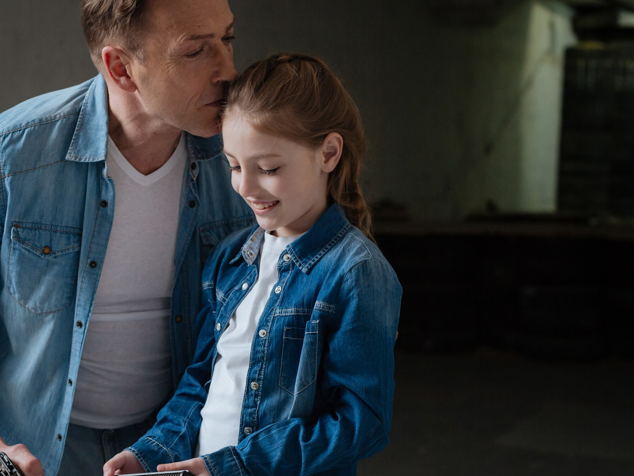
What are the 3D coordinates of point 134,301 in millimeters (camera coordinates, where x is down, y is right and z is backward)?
(118, -342, -1685)

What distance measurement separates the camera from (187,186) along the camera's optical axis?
1717 millimetres

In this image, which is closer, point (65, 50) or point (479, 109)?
point (65, 50)

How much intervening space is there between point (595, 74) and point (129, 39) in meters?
10.9

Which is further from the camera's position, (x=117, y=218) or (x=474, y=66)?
(x=474, y=66)

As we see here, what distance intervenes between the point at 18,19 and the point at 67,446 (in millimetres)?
3372

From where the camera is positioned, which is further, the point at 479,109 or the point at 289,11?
the point at 479,109

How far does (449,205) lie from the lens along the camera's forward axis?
406 inches

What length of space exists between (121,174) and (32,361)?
0.38 metres

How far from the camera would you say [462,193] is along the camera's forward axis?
1069cm

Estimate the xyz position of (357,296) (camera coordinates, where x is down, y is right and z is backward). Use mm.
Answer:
(87, 60, -1366)

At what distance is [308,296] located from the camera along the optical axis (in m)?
1.42

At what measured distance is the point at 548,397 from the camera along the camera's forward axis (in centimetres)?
588

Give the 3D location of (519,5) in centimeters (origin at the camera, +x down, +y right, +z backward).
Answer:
(-286, 248, -1147)

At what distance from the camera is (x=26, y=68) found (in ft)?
15.1

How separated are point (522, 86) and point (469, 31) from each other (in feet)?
6.39

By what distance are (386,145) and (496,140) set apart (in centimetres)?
333

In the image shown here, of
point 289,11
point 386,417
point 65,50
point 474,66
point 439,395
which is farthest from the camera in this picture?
point 474,66

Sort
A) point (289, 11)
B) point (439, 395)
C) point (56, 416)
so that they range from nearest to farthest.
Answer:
point (56, 416) → point (439, 395) → point (289, 11)

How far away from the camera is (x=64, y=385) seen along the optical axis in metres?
1.61

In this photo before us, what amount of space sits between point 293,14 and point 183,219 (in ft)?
18.6

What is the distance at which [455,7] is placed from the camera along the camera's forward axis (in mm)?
9510

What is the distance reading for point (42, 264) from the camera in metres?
1.60
